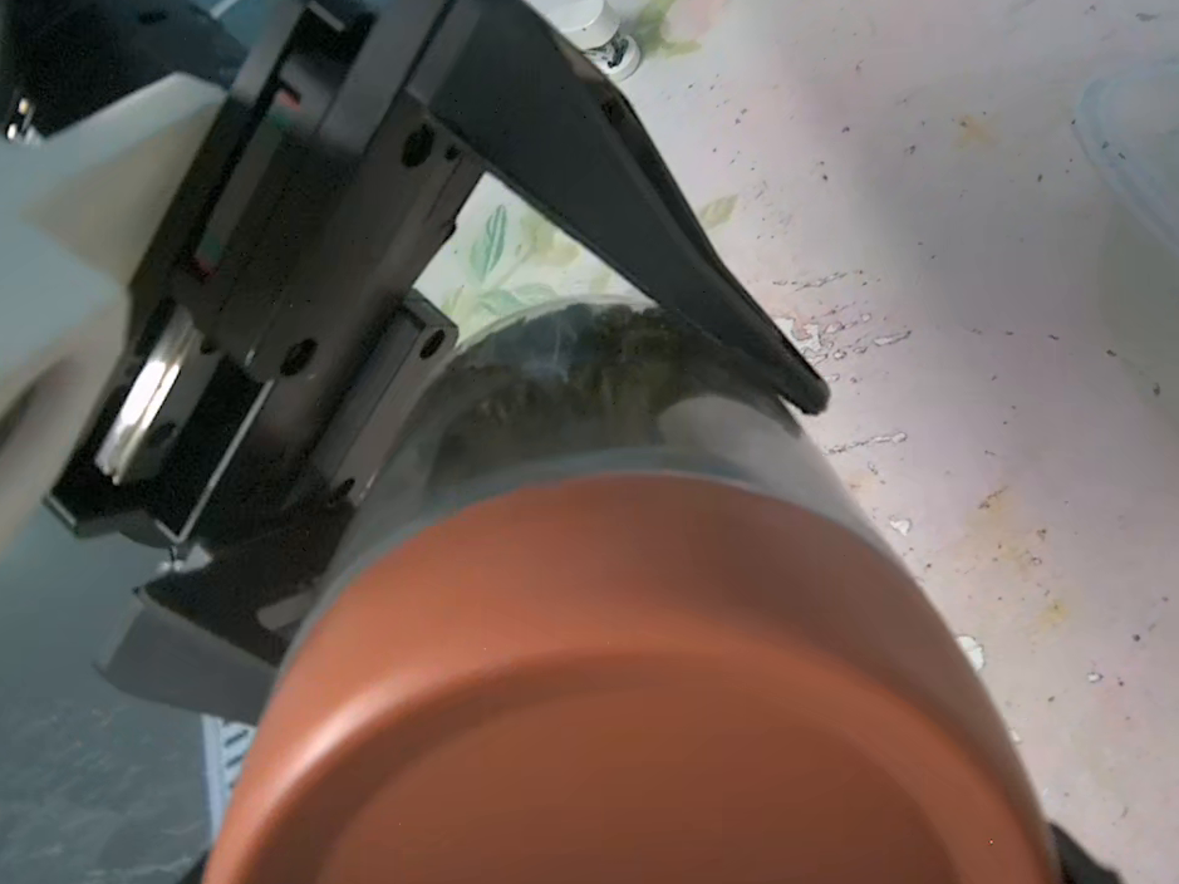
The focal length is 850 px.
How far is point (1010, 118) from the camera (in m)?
0.409
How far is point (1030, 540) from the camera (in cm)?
34.3
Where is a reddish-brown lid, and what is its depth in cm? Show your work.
Position in the image: (630, 844)
Edges: (236, 792), (1030, 792)
Size in the image = 1030 - 236 = 794 px
Real size ≈ 6.8 cm
Distance from the camera = focal length · real size / size in the image = 850 · 6.8 / 794 = 7.3 cm
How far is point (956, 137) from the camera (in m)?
0.417
